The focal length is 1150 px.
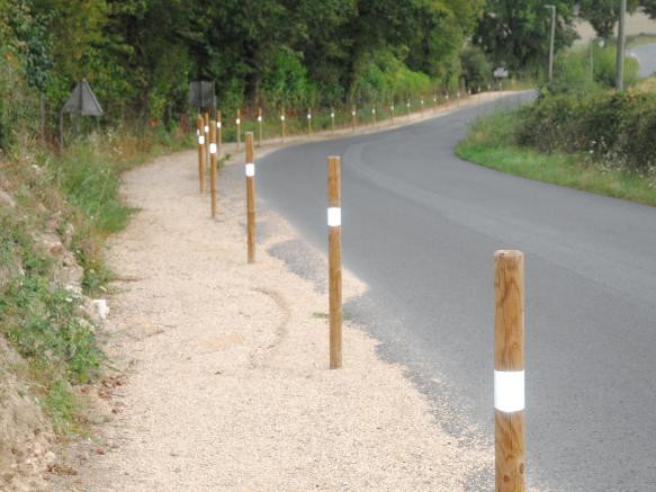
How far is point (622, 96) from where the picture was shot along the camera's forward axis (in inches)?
1023

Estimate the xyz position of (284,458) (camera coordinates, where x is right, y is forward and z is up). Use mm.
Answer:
(-233, 6082, -1128)

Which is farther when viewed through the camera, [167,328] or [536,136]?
[536,136]

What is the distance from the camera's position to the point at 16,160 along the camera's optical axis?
543 inches

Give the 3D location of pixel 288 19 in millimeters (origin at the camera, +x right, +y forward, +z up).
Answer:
(-1640, 47902, 9411)

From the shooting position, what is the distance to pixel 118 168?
27.6 metres

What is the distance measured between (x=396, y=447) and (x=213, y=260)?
714 centimetres

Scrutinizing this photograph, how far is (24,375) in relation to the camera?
667 centimetres

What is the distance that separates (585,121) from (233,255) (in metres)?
16.4

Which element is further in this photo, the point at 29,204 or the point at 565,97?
the point at 565,97

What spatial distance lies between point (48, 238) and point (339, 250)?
13.5 ft

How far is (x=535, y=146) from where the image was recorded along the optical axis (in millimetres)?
32049

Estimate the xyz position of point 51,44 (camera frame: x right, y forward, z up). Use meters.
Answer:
(-6.54, 27.17, 4.76)

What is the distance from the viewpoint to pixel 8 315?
7337mm

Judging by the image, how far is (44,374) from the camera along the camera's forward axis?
273 inches

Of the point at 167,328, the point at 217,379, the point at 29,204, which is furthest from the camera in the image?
the point at 29,204

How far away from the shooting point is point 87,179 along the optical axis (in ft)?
59.6

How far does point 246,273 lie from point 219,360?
390 centimetres

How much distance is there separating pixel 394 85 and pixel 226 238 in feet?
170

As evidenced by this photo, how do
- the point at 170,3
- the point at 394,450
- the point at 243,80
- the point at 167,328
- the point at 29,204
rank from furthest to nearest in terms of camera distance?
1. the point at 243,80
2. the point at 170,3
3. the point at 29,204
4. the point at 167,328
5. the point at 394,450

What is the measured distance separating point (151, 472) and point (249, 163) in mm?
6689

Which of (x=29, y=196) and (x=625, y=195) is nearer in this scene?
(x=29, y=196)

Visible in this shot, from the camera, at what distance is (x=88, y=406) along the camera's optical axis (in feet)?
22.8
